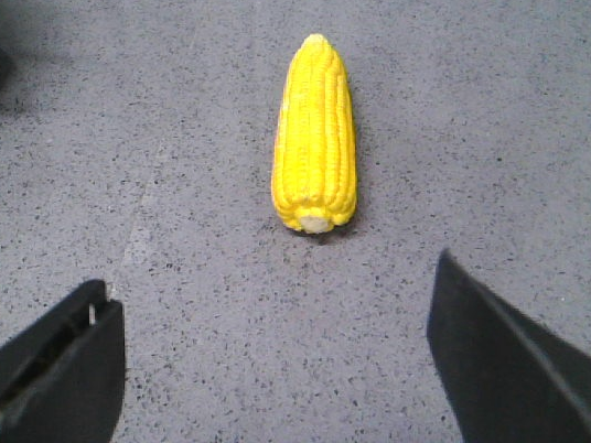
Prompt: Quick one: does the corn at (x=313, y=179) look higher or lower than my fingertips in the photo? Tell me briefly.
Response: In the photo, the corn at (x=313, y=179) appears higher than the fingertips.

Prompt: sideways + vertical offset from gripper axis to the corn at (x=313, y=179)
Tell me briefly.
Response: Move the gripper 2.5 cm right and 4.4 cm down.

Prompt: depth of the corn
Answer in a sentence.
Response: The corn has a depth from the camera of 30.8 cm.

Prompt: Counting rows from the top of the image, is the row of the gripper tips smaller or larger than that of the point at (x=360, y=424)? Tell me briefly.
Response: The row number is smaller for the gripper tips.

